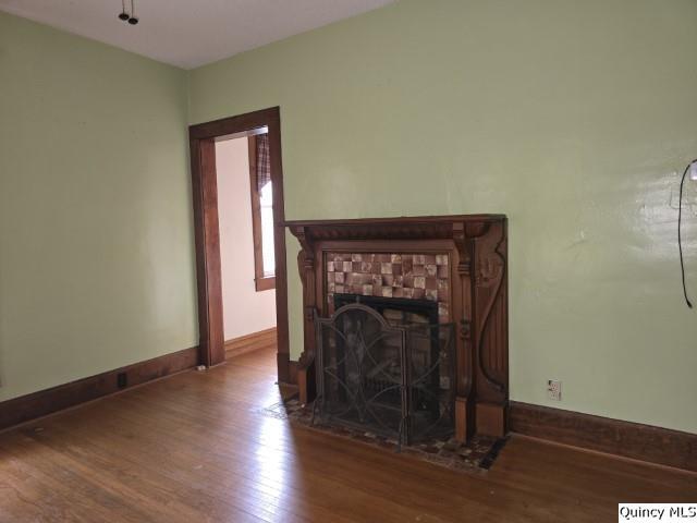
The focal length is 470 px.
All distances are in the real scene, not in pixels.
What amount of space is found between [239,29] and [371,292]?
81.3 inches

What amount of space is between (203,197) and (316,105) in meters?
1.43

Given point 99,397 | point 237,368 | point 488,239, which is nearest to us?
point 488,239

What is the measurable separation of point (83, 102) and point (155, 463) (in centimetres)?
255

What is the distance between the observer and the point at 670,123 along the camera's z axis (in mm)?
2227

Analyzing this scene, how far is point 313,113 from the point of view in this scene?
11.1 feet

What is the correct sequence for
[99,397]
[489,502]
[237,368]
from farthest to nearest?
[237,368] → [99,397] → [489,502]

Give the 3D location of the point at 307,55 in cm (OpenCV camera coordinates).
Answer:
(-29, -149, 339)

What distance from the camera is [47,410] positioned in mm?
3213

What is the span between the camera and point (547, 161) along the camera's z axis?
2541 millimetres

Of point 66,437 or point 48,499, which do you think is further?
point 66,437

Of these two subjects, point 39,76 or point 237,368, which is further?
point 237,368

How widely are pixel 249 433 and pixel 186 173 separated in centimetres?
238

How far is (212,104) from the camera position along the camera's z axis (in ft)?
13.0

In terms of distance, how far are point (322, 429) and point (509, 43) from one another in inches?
97.8

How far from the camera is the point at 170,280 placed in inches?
159

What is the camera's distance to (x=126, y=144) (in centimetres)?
368

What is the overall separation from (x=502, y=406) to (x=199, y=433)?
1.83m

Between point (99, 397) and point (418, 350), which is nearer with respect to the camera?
point (418, 350)

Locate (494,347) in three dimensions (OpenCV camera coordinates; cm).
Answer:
(86, 50, 277)

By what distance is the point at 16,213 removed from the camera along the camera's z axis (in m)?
3.04

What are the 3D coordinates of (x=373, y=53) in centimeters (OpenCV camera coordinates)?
(16, -136, 308)

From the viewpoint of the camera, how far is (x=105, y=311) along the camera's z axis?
3557 millimetres
